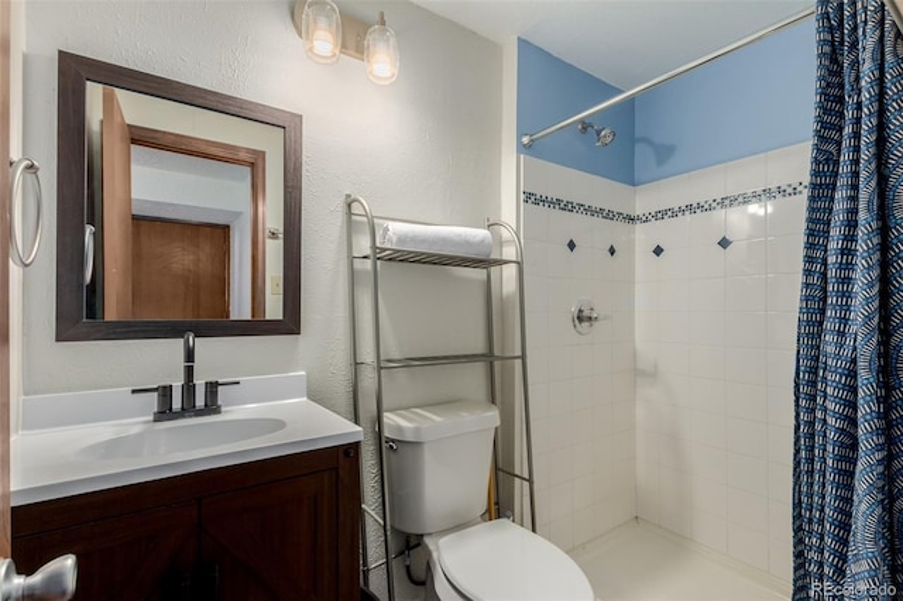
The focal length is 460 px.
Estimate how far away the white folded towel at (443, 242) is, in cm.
154.1
